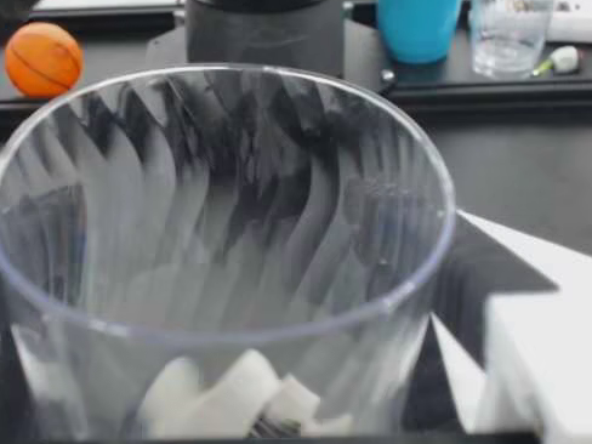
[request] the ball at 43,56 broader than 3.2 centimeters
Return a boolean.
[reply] true
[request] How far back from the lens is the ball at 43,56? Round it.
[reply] approx. 62 centimeters
